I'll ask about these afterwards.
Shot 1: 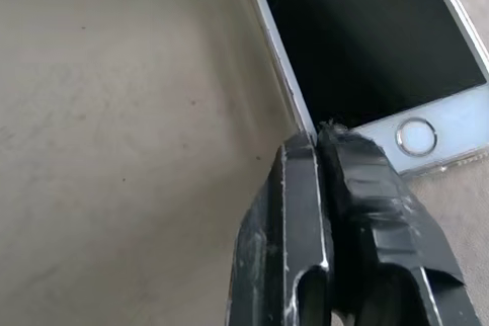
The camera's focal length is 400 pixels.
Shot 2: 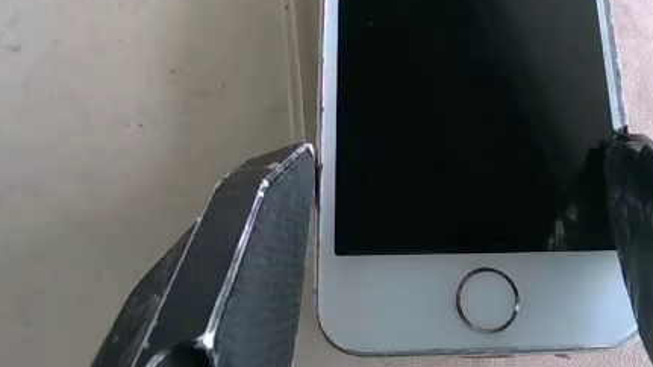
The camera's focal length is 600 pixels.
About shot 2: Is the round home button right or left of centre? Right
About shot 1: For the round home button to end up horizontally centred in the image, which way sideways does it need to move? Left
